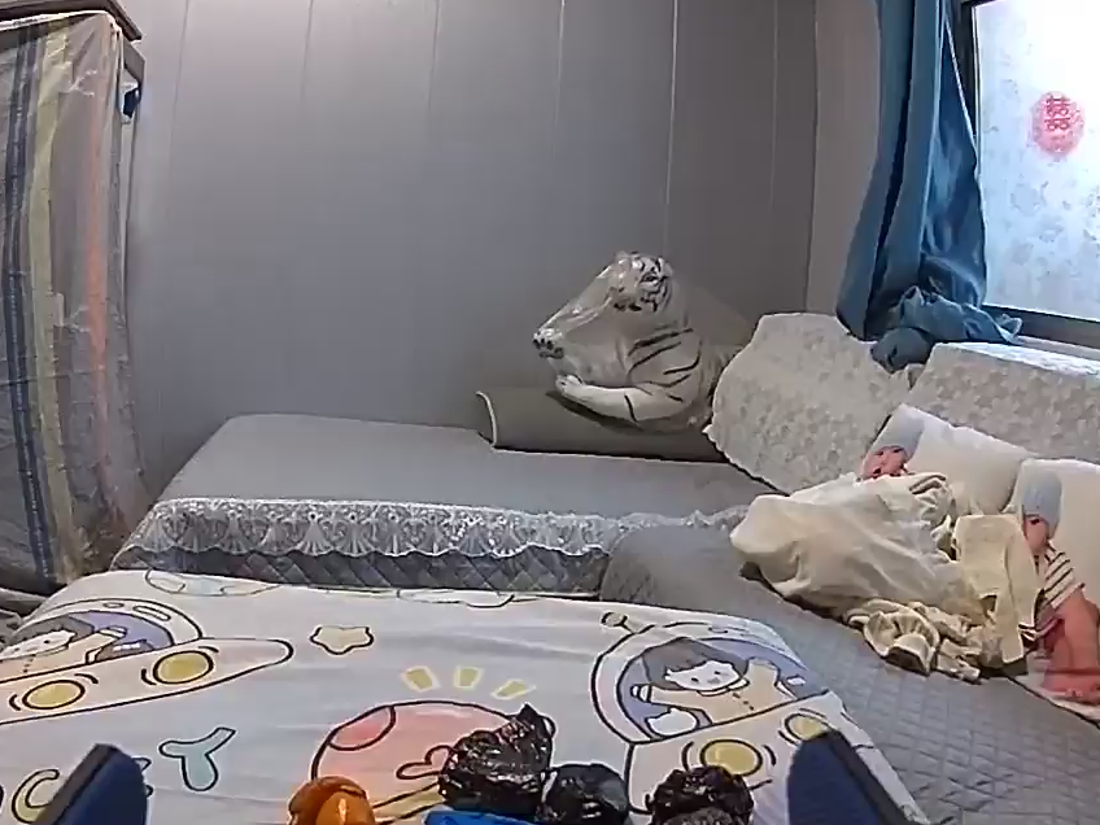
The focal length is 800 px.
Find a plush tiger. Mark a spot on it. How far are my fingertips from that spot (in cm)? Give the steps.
Where the fingertips would meet: at (462, 733), depth ≈ 13.1 cm
Plush tiger: at (625, 348), depth ≈ 233.3 cm
Forward = object depth − fingertip depth = 233.3 − 13.1 = 220.2 cm
Right of the fingertips ≈ 48.8 cm
Down from the fingertips ≈ -56.9 cm
Distance = √(forward² + right² + down²) = √(220.2² + 48.8² + (-56.9)²) = 232.6 cm
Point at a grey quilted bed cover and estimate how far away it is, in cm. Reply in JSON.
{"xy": [999, 764], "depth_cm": 74.2}
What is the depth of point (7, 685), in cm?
54.1
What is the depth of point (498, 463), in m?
2.063
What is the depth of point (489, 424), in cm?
232.3
